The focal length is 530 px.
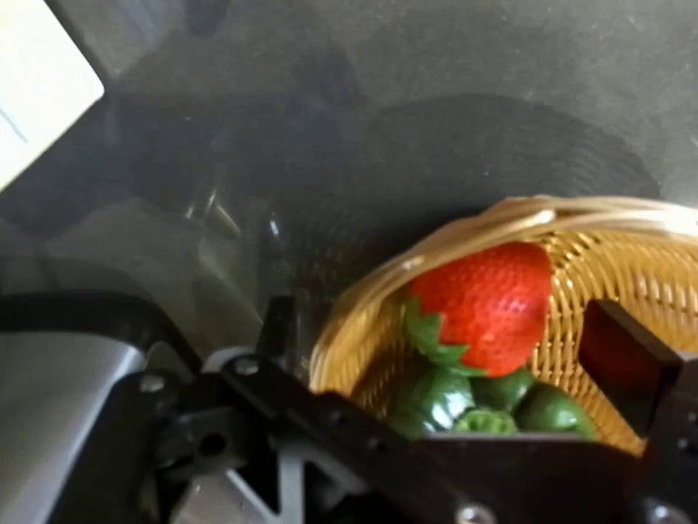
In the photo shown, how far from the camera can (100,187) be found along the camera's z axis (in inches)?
7.66

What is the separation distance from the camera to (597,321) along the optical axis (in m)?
0.153

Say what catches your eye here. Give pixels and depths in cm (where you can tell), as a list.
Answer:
- green pepper [496, 402]
- strawberry [492, 305]: 16.5 cm
- wicker basket [670, 215]: 13.3 cm

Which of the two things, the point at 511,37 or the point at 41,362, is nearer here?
the point at 511,37

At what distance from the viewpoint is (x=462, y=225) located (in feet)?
0.558

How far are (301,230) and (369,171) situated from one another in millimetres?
36

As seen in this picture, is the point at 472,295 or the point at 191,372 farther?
the point at 191,372

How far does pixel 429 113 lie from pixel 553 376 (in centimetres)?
11.5

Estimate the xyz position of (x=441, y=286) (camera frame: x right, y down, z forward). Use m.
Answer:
(0.029, 0.008, 0.169)

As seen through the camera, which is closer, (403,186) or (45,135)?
(45,135)

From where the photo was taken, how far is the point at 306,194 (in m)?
0.189

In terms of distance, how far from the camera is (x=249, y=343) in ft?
0.770

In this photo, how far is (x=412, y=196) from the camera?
0.611 feet

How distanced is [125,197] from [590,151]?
162 millimetres

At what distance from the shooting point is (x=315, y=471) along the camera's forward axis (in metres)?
0.092

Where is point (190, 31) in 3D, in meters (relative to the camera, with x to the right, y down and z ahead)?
(-0.047, -0.069, 0.159)

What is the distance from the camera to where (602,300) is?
0.502ft

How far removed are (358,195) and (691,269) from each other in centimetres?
10.5
